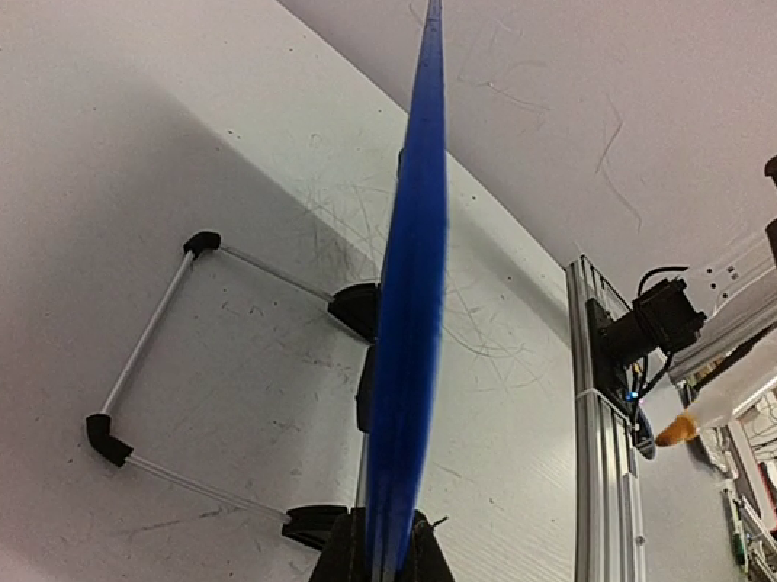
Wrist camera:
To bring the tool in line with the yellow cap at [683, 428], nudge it right.
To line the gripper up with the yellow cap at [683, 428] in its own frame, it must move 38mm up.
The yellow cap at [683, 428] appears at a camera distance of 65mm.
